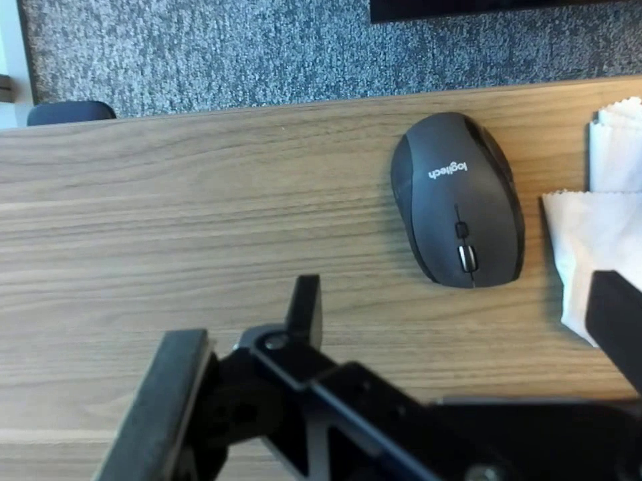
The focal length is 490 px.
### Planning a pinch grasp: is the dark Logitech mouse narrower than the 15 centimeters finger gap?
yes

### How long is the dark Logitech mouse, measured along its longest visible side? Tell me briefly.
close to 10.1 centimeters

